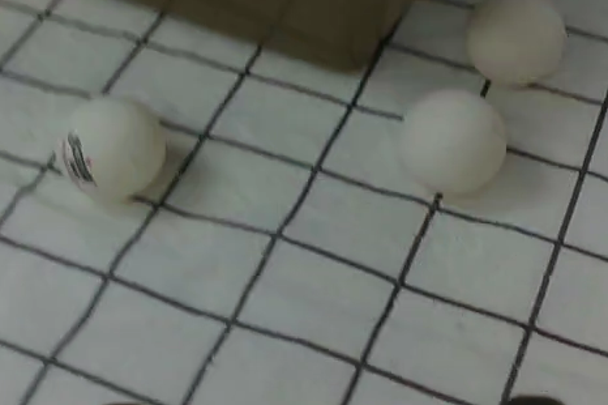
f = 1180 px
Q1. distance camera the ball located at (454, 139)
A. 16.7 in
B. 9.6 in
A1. A

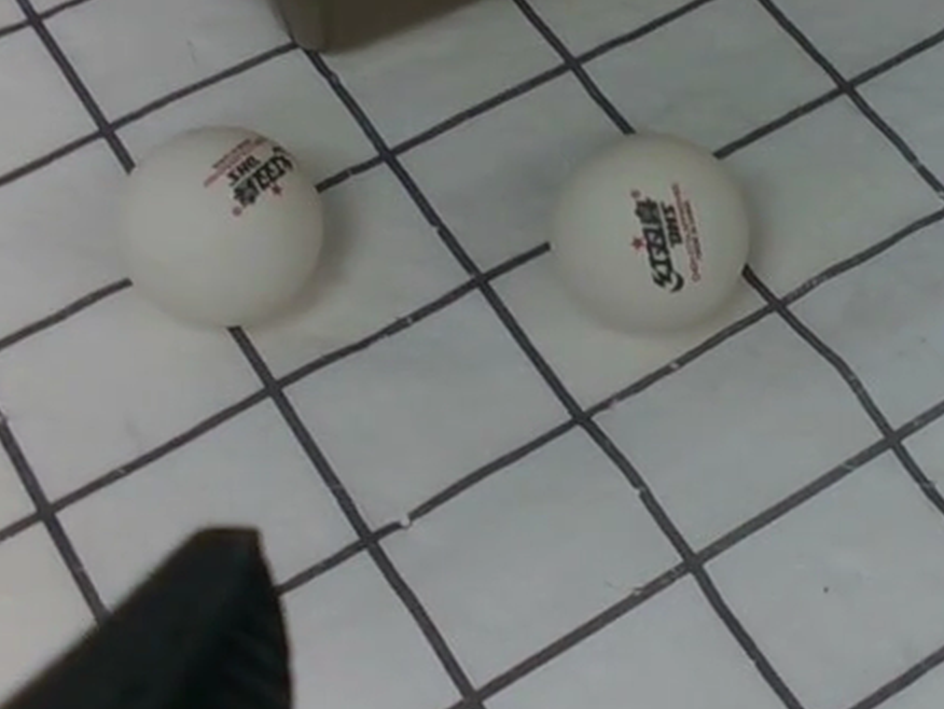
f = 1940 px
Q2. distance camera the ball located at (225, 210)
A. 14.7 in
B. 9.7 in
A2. A

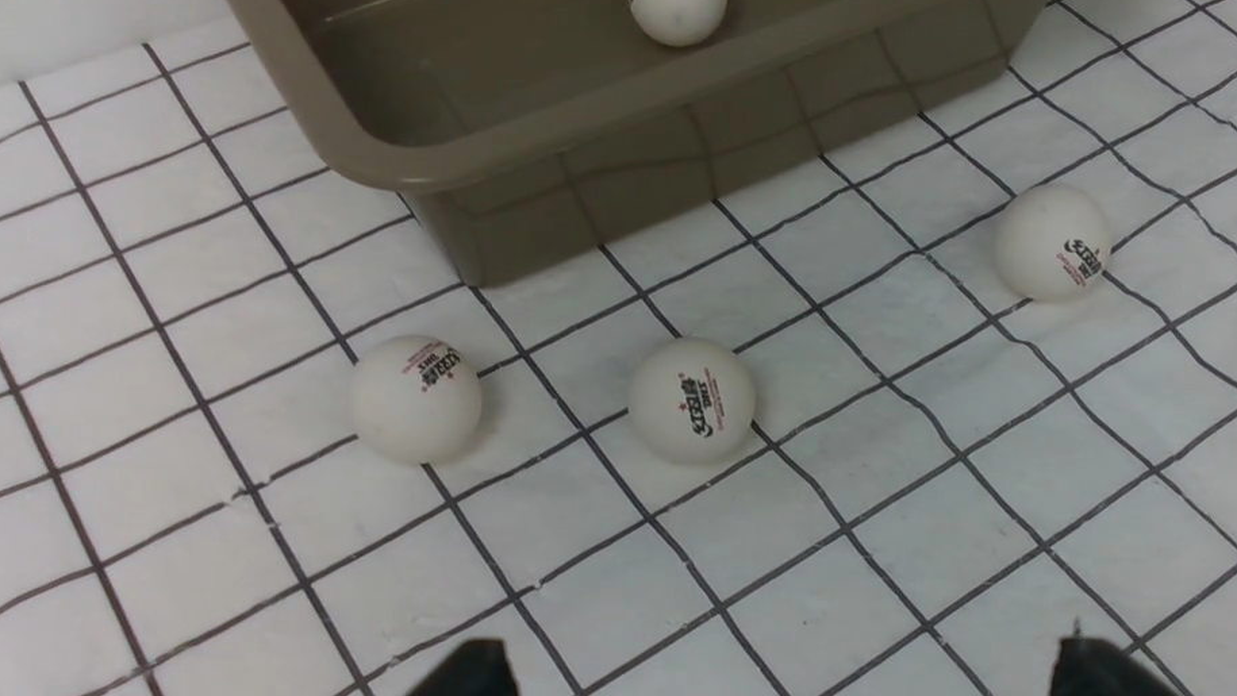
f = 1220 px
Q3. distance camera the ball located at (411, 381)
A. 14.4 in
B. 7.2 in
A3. A

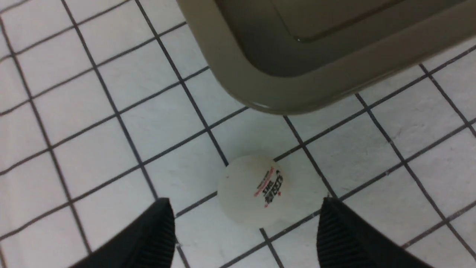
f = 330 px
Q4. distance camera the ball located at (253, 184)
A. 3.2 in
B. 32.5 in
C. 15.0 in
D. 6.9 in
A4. D

